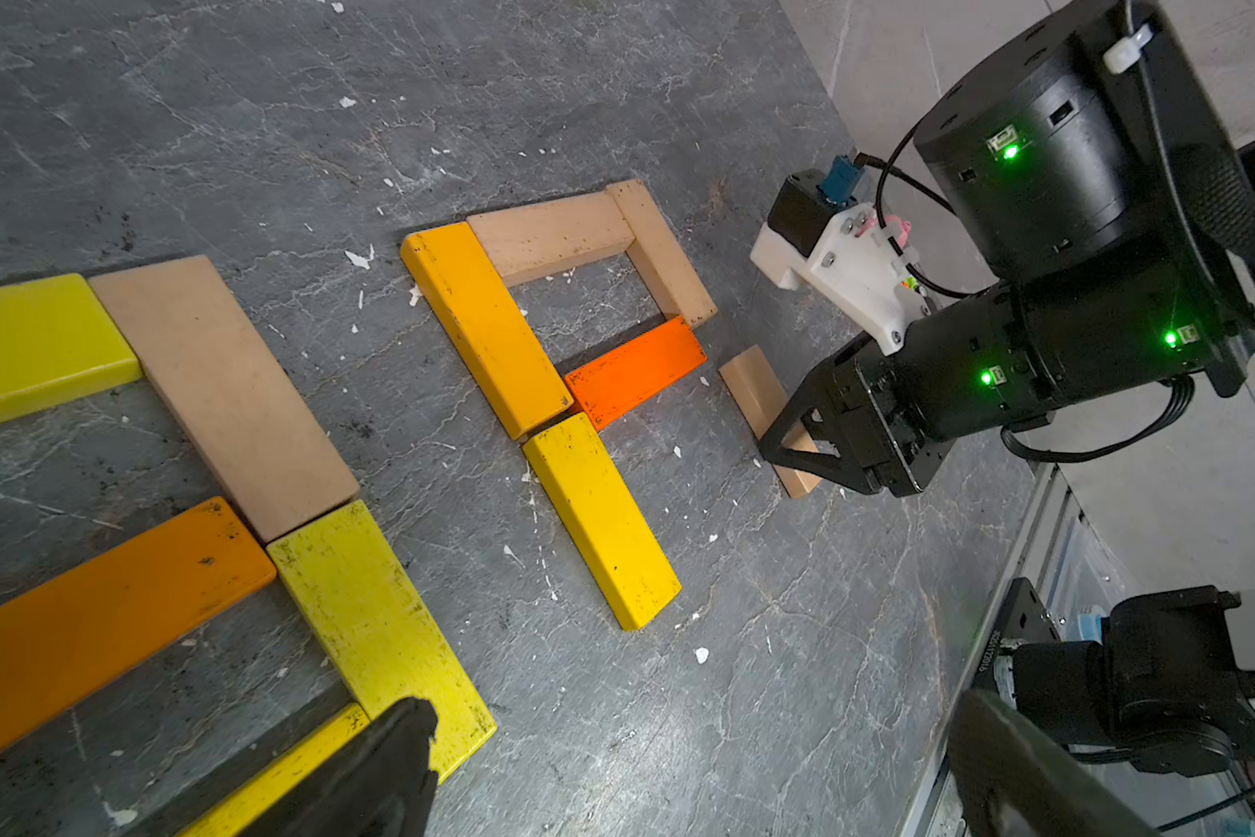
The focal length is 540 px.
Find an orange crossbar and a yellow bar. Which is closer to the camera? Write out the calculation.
Orange crossbar: at (662, 355), depth: about 28.8 cm
Yellow bar: at (566, 455), depth: about 23.5 cm
Depths: 23.5 < 28.8
Closer: yellow bar
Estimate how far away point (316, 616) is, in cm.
16.6
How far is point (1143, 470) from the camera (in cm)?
57.2
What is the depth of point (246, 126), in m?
0.21
